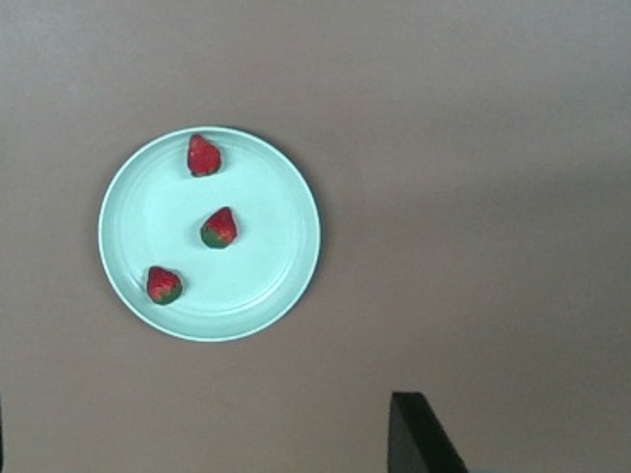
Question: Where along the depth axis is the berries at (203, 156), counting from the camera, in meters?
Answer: 0.57 meters.

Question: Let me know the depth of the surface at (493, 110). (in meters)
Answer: 0.61 meters.

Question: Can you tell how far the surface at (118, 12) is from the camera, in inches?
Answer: 22 inches.

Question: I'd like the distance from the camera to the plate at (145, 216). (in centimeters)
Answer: 60 centimeters.

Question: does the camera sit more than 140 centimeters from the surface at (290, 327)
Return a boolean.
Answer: False

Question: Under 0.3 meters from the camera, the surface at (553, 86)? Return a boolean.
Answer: False

